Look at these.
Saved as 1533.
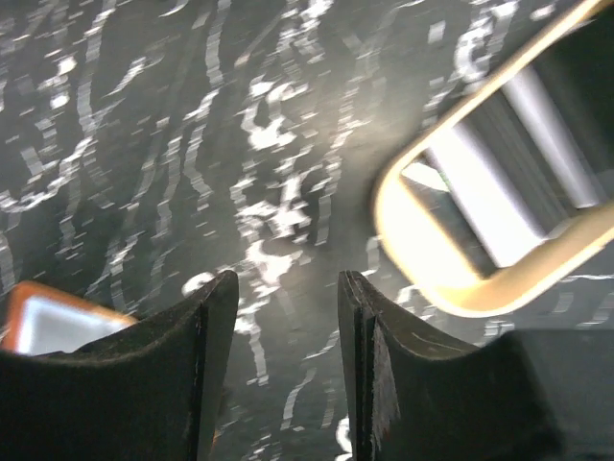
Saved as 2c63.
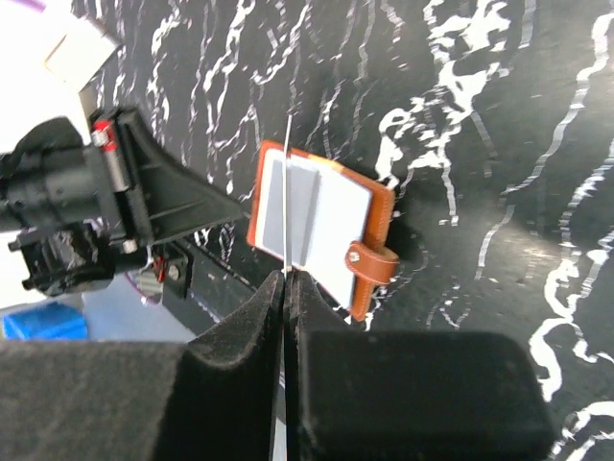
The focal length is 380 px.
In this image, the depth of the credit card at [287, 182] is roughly 32.8 cm.
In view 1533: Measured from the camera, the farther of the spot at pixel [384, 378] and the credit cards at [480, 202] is the credit cards at [480, 202].
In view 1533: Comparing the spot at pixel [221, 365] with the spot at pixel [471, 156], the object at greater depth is the spot at pixel [471, 156].
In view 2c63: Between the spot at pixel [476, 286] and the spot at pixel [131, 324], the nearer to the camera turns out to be the spot at pixel [476, 286].
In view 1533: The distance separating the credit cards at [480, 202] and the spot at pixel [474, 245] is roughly 3.0 cm.
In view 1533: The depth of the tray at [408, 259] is 24.3 cm.
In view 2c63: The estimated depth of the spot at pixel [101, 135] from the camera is 24.8 cm.
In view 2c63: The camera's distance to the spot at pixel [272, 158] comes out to 33.5 cm.
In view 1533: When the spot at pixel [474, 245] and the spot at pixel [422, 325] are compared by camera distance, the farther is the spot at pixel [474, 245].
